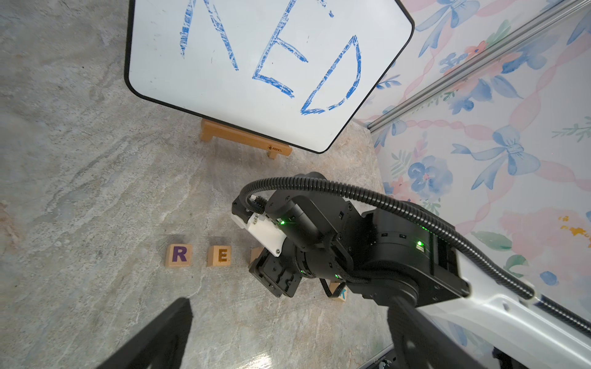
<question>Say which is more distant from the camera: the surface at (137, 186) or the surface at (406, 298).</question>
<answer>surface at (137, 186)</answer>
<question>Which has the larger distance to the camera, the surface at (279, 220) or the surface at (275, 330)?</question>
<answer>surface at (275, 330)</answer>
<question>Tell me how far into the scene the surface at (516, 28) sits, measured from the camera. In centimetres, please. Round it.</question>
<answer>59</answer>
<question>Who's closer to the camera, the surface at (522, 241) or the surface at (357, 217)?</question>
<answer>surface at (357, 217)</answer>
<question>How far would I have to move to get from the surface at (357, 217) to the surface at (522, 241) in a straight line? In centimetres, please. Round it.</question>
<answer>66</answer>
